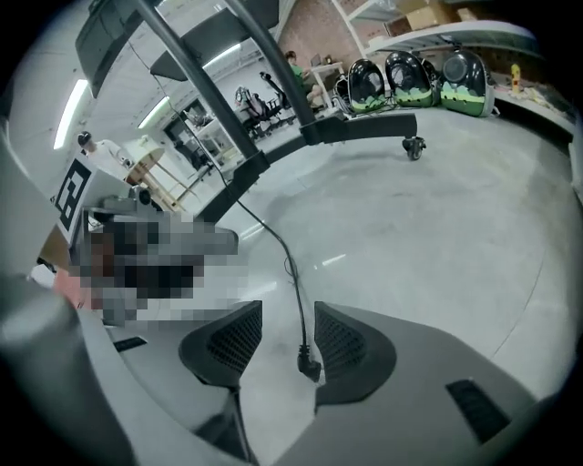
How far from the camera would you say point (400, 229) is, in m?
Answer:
0.178 metres.
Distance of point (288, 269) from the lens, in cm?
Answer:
22.9 centimetres.
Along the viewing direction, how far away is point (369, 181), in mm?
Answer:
278 millimetres.
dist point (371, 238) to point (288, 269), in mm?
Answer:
142 millimetres.
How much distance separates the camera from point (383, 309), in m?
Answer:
0.129 metres.
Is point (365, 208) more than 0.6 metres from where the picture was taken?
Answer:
No.
